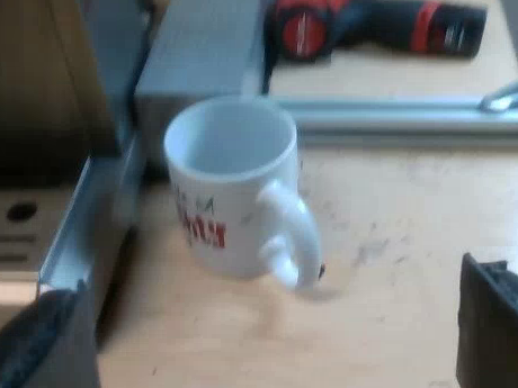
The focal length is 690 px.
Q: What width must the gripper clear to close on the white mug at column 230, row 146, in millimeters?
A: approx. 75mm
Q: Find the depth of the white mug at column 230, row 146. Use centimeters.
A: approx. 46.0cm
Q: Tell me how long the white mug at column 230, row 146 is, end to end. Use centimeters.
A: approx. 11.6cm
